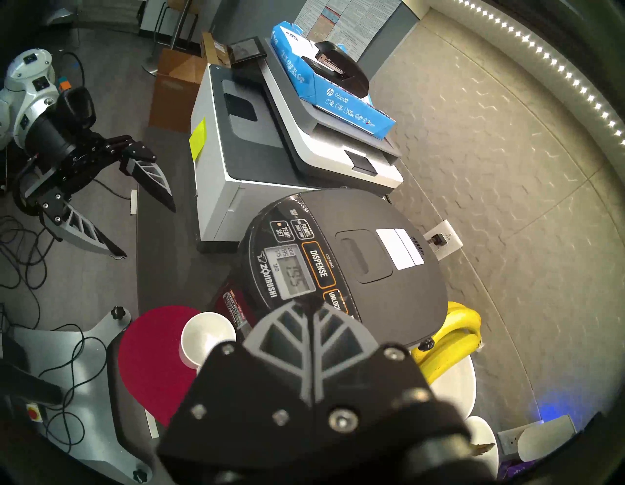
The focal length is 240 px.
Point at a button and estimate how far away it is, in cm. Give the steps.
Location: (317, 261)
Edge pixels: (309, 241), (328, 287)
Span in the image = sqrt((328 - 309)**2 + (287 - 241)**2) = 50 px
True span ~ 4.4 cm
Depth = focal length * true span / span in the image = 240 * 4.4 / 50 = 21.1 cm
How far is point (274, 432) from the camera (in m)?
0.047
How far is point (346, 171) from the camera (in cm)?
42.3
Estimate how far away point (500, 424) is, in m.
0.412
